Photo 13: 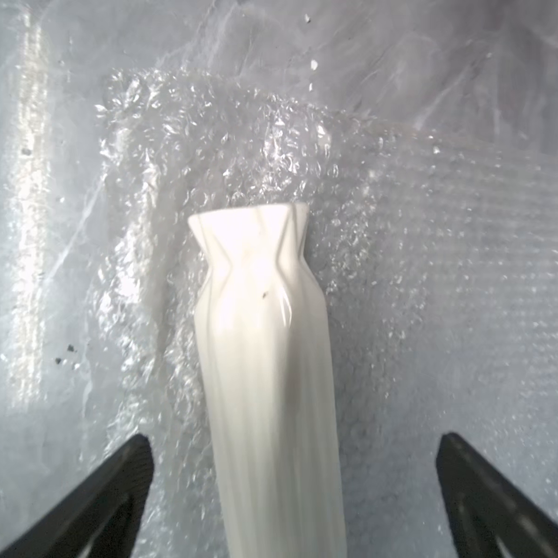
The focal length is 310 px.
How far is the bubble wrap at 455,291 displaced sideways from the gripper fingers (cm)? right: 12.2 cm
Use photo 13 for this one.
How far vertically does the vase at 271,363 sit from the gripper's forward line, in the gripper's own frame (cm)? up: 0.4 cm
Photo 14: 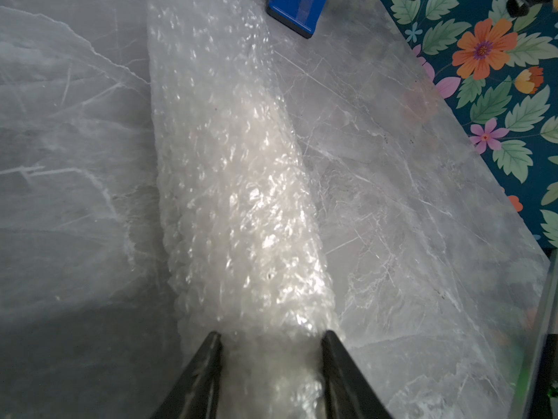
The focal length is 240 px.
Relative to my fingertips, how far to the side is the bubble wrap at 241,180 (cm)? left: 1.5 cm
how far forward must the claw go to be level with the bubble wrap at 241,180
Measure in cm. about 3.4 cm
